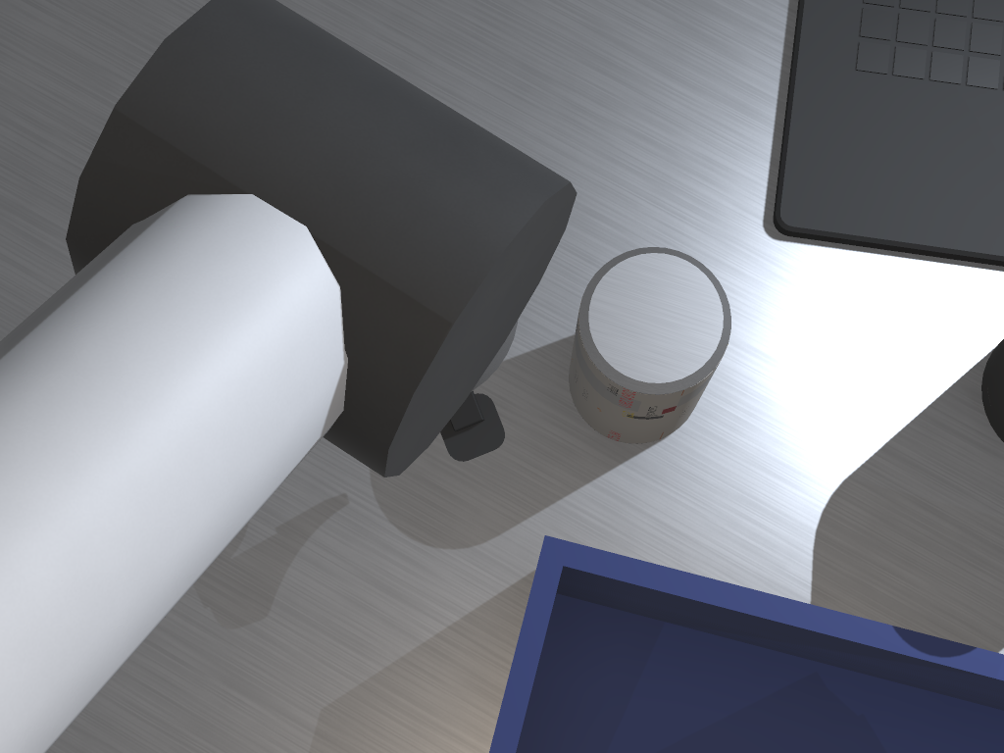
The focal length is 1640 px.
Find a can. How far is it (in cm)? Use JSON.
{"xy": [647, 343], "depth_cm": 70.2}
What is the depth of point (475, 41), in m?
0.865
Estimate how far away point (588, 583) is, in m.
0.722
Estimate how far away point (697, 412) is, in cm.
82.0
